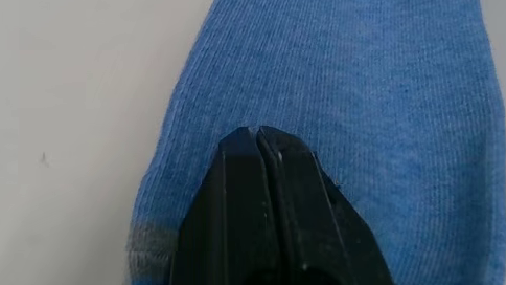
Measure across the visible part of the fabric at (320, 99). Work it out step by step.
True size ≈ 8.3 cm
Opposite edges: (171, 99), (500, 99)
Size in the image = 500 − 171 = 329 px
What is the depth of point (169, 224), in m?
0.085
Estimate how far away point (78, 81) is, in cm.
12.4
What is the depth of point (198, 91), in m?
0.105
